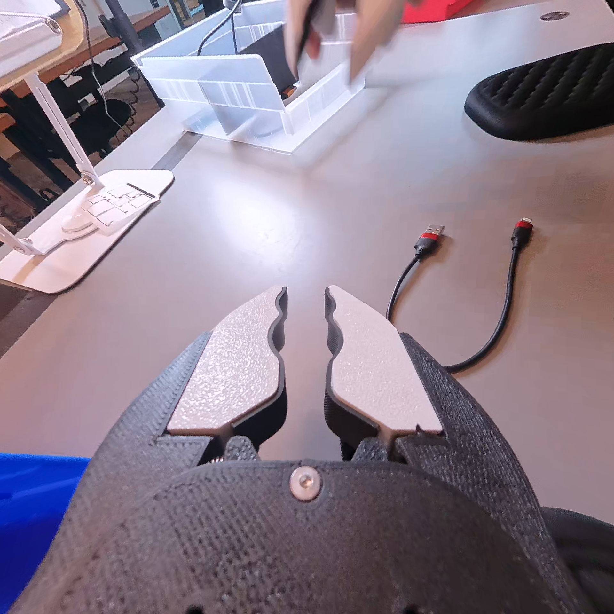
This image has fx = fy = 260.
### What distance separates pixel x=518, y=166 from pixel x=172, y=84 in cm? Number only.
44.9

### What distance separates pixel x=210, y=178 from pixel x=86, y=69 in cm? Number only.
194.7

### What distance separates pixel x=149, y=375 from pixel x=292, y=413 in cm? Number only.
12.4

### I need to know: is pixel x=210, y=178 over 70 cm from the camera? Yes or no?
no

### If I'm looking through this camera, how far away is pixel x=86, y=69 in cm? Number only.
145.2

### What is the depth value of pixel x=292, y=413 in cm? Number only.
16.8

